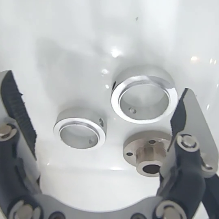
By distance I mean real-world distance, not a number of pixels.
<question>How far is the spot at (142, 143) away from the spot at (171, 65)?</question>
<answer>about 8.4 centimeters</answer>
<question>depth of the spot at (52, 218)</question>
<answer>about 6.4 centimeters</answer>
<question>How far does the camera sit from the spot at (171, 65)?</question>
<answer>about 13.9 centimeters</answer>
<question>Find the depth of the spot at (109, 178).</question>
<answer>about 25.7 centimeters</answer>
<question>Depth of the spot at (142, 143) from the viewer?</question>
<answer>about 19.2 centimeters</answer>
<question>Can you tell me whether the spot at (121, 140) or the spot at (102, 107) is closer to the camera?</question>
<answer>the spot at (102, 107)</answer>
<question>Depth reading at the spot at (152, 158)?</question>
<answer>about 18.4 centimeters</answer>
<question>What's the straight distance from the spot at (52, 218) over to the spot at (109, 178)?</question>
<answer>about 20.2 centimeters</answer>
